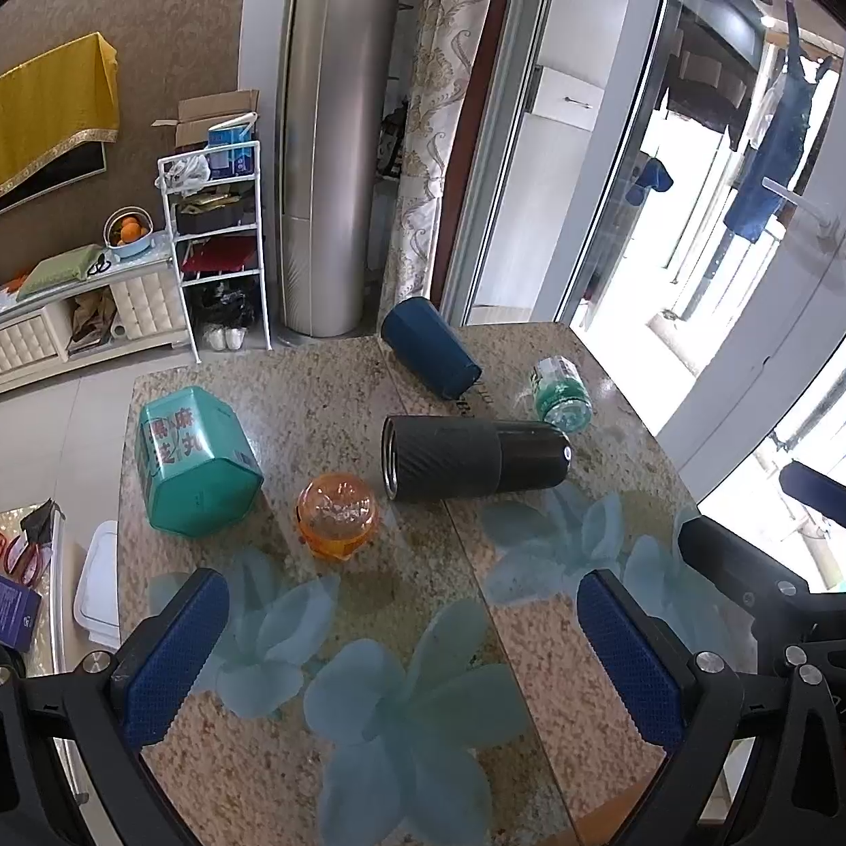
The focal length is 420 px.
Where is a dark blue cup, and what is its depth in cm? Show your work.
Position in the image: (424, 342)
Endpoints: (396, 306), (462, 393)
Size in the image = √((462 - 396)² + (393 - 306)²) = 109 px
Actual size ≈ 13.0 cm
Depth = focal length · actual size / size in the image = 420 · 13.0 / 109 = 50.1 cm
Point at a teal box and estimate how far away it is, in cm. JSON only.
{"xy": [200, 477], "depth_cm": 29.4}
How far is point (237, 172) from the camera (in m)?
1.01
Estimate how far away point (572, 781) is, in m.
0.25
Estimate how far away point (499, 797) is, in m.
0.24
